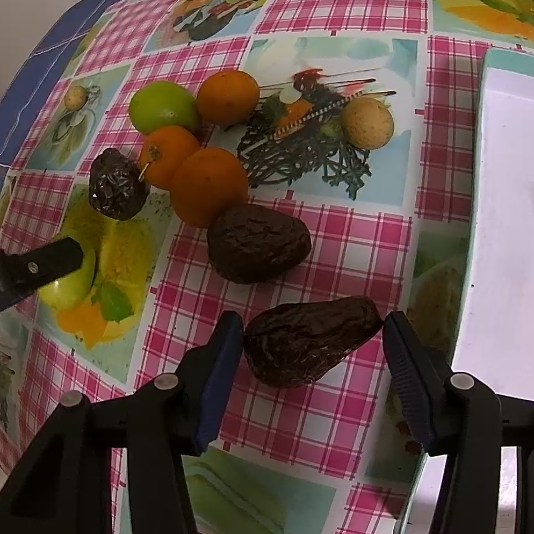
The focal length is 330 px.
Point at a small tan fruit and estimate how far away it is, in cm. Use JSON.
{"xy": [366, 122], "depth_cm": 14.3}
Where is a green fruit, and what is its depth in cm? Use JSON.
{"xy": [164, 107], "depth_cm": 16.8}
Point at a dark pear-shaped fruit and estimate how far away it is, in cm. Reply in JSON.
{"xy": [311, 343], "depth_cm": 10.9}
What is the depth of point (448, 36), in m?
0.168
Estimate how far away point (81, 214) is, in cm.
19.7
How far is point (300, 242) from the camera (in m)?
0.137
